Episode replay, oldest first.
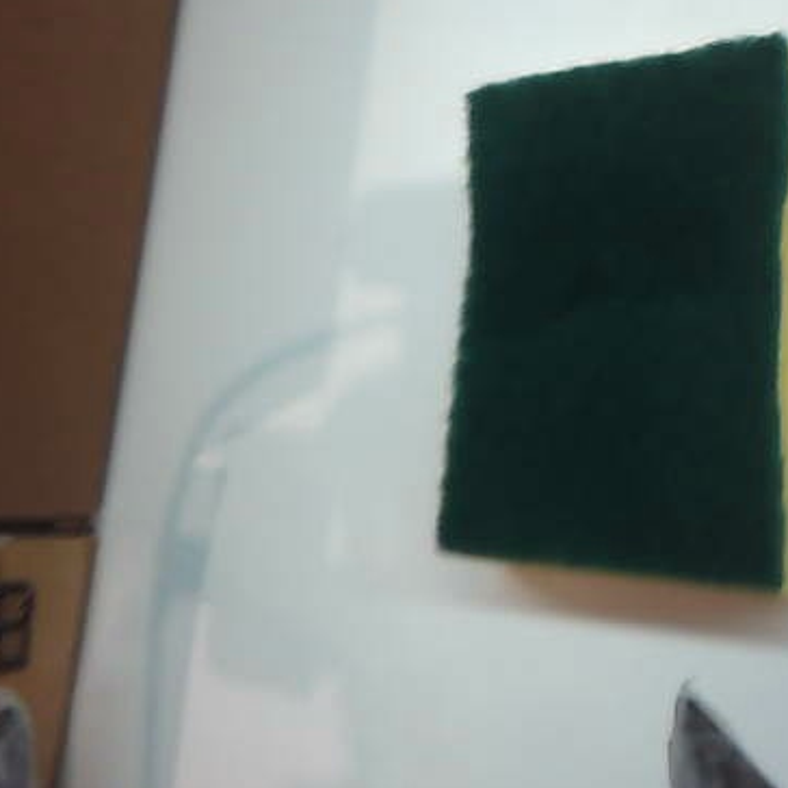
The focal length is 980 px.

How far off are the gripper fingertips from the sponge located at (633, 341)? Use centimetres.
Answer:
11.2
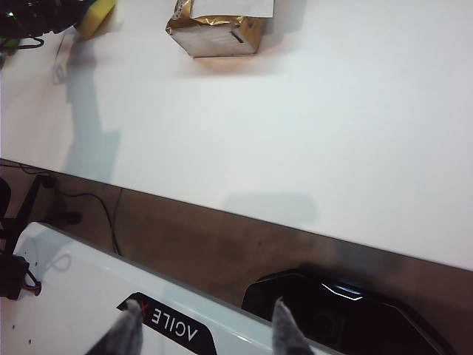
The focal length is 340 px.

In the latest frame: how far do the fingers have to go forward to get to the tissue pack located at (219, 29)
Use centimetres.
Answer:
30.9
